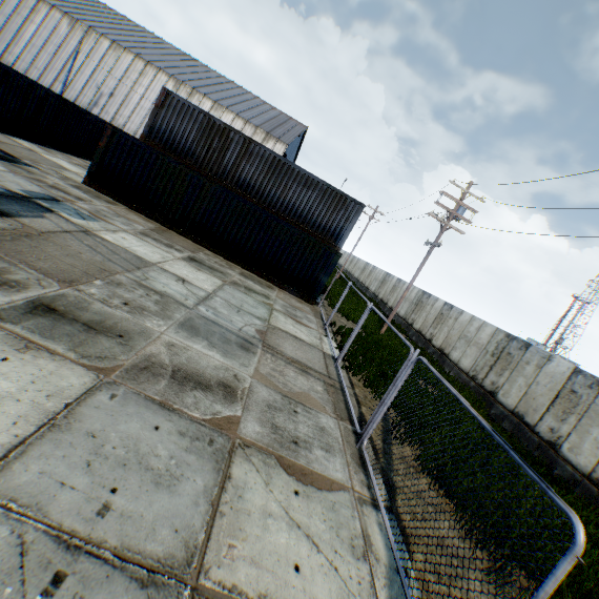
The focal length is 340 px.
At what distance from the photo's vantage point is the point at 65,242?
839 cm

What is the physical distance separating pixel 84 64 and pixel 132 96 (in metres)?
6.16

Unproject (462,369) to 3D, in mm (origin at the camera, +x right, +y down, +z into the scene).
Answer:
(8851, 3734, 18066)

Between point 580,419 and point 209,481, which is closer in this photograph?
point 209,481

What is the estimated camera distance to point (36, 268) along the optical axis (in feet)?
21.4

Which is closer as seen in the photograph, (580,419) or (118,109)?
(580,419)

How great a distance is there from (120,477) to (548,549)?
24.1 feet

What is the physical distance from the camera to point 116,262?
8875 mm

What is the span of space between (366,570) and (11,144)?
2072cm

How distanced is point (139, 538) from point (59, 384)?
2184mm

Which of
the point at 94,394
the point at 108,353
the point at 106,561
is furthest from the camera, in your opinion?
the point at 108,353

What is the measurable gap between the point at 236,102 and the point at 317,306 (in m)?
38.3

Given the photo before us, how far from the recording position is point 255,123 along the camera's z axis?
41.2 meters

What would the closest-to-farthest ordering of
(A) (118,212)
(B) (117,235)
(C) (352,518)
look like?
1. (C) (352,518)
2. (B) (117,235)
3. (A) (118,212)

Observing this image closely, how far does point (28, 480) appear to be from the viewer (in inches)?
123

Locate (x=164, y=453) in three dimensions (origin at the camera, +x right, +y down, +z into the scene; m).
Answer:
(-1.59, 1.81, 4.12)

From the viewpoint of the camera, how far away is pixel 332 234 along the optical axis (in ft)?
61.8

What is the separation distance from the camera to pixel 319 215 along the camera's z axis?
18.6 metres

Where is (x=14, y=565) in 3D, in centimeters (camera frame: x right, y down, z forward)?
(-203, 190, 256)

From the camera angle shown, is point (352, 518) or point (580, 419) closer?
point (352, 518)

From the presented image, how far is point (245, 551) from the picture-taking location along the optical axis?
3528 mm

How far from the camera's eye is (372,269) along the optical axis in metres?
43.9

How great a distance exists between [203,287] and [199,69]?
160ft
